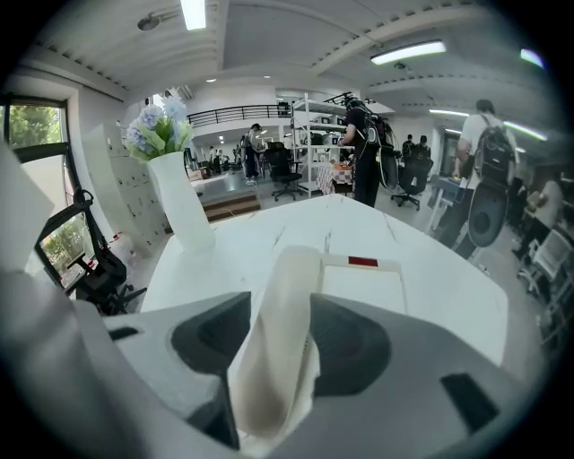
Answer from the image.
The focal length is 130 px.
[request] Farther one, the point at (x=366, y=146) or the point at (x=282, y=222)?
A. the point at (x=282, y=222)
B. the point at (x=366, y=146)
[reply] B
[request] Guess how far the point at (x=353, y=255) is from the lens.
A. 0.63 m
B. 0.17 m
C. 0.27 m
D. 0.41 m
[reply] C
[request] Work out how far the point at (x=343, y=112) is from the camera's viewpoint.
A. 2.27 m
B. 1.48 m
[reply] A
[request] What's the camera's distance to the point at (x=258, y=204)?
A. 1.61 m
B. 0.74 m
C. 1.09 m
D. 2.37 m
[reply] D
